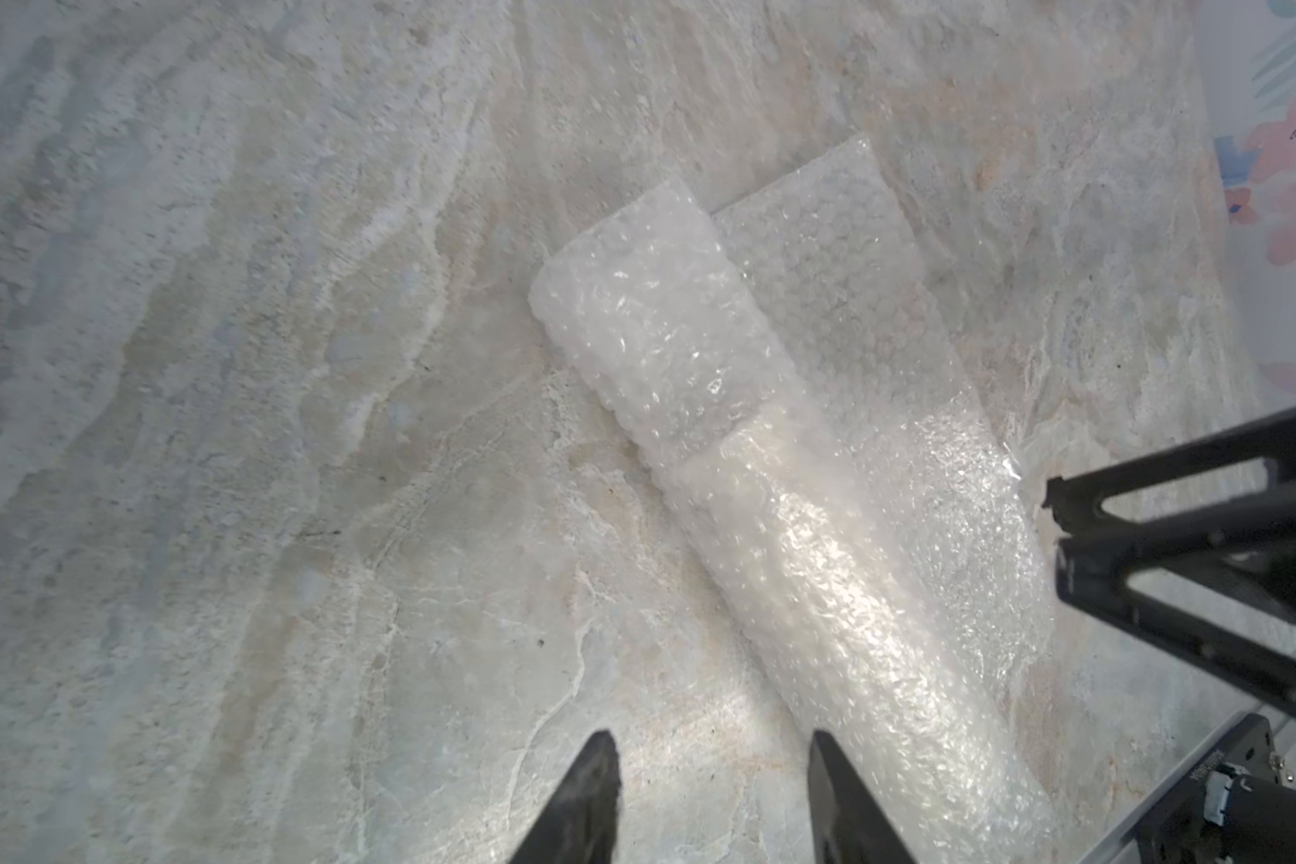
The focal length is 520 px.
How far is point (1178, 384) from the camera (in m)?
0.422
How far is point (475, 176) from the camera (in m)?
0.204
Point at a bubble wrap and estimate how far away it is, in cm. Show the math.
Location: (820, 243)
Edge pixels: (786, 176), (1029, 661)
Size in pixels = √((1029 − 786)² + (661 − 176)²) = 542 px
True size ≈ 30.0 cm
Distance = focal length × true size ÷ size in pixels = 520 × 30.0 ÷ 542 = 28.8 cm
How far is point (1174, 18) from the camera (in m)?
0.465
